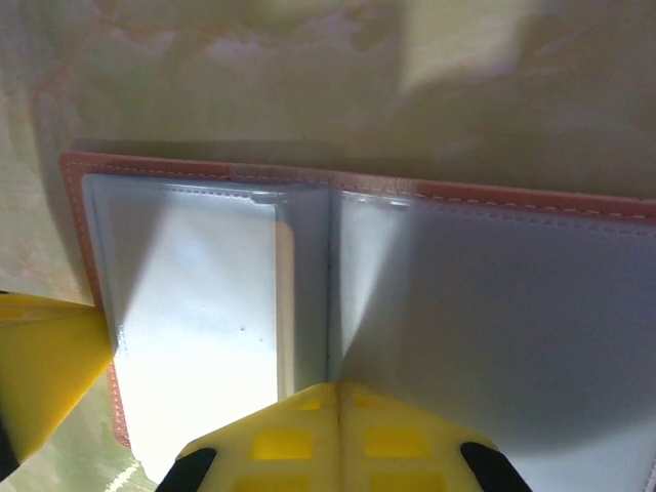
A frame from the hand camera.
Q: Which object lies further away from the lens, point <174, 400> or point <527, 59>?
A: Point <174, 400>
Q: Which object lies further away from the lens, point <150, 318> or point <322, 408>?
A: Point <150, 318>
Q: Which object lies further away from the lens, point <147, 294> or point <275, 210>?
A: Point <147, 294>
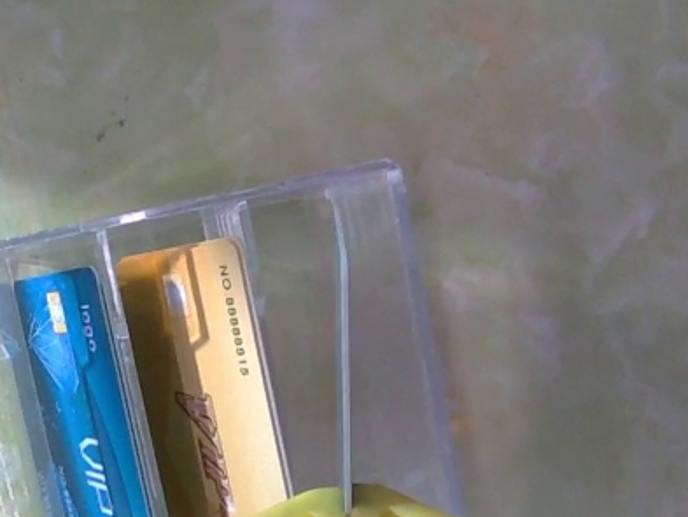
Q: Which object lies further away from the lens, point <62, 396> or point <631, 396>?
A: Point <631, 396>
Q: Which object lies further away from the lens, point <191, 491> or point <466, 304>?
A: Point <466, 304>
